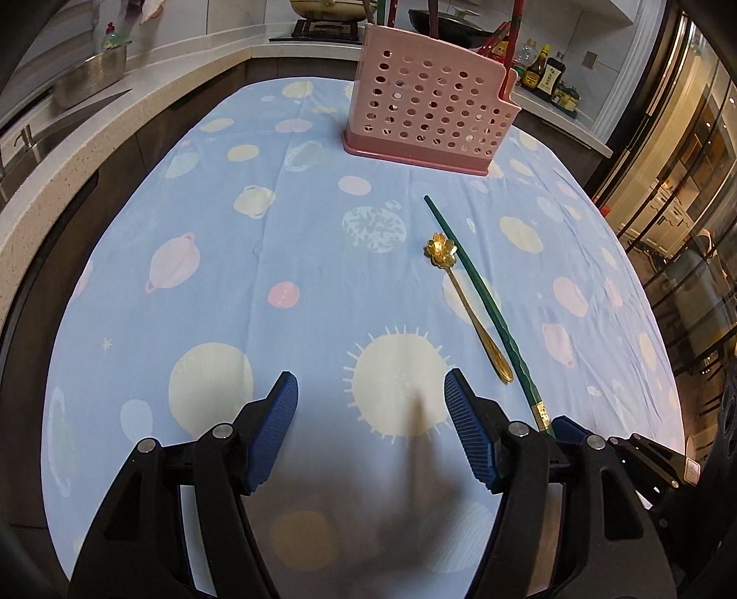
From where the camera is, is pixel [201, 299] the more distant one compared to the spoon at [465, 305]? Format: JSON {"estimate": false}
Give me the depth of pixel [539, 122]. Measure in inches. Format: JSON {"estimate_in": 27.0}
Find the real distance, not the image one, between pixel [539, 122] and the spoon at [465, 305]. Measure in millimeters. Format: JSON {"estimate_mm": 924}
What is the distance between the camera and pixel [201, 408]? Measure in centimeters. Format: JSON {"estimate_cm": 12.1}
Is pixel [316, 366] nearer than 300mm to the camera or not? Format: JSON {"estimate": true}
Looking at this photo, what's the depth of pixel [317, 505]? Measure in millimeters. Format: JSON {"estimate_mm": 109}
